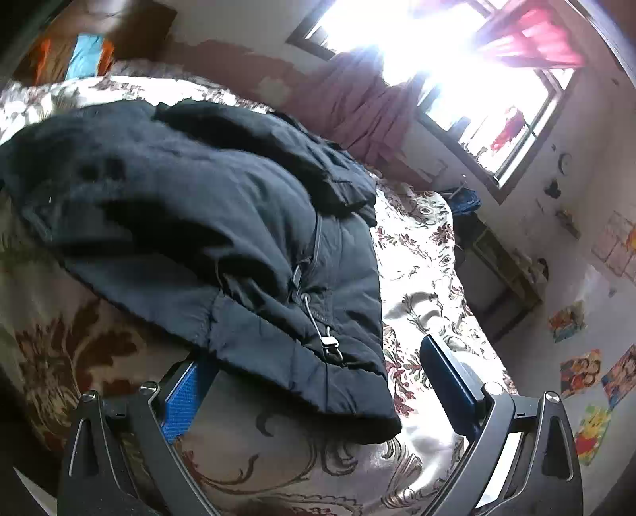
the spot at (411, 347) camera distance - 31.9 cm
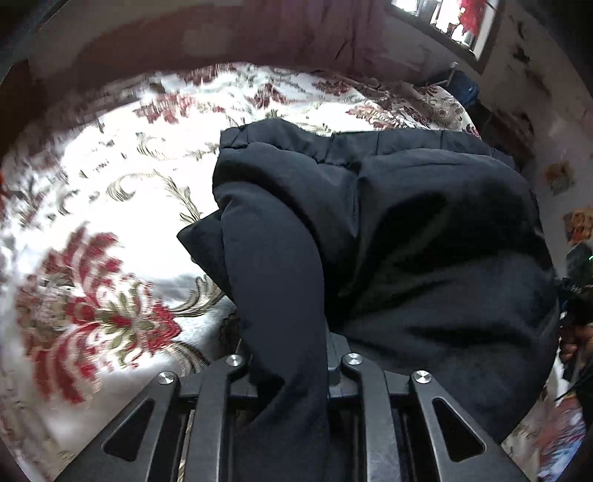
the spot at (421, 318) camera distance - 12.0 cm
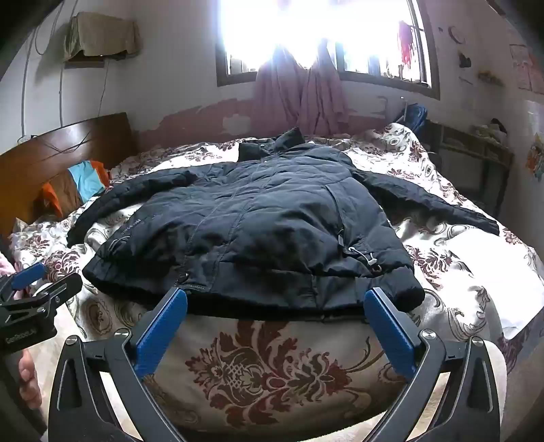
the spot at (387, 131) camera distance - 107.2 cm
